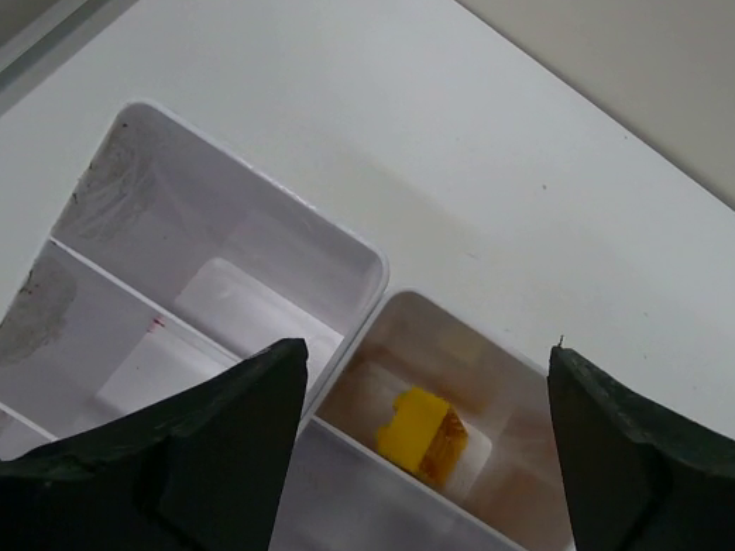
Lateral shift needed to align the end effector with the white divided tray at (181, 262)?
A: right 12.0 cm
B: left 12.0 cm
B

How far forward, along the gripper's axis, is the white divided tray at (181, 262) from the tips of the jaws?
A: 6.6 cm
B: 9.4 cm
B

